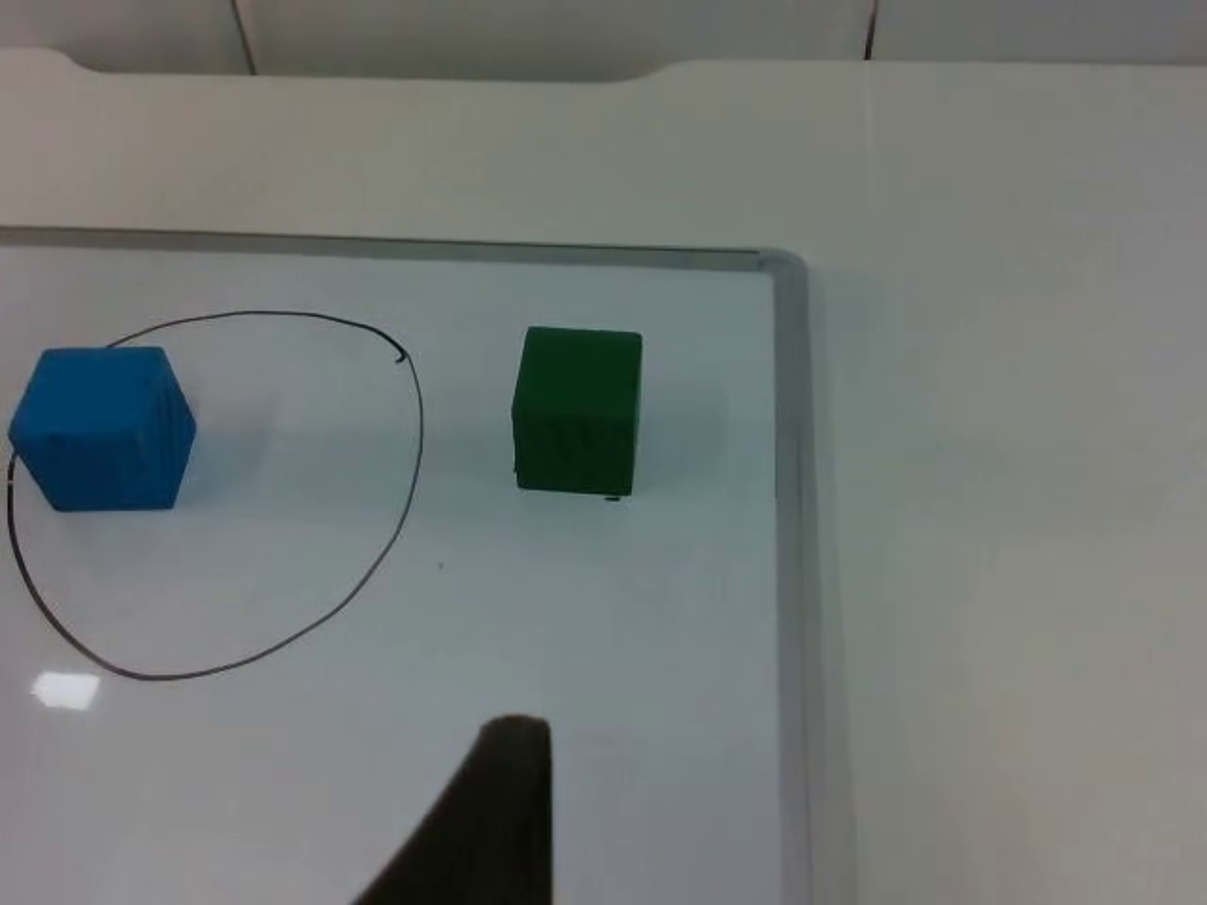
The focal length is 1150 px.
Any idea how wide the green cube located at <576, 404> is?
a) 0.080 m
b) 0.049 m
b
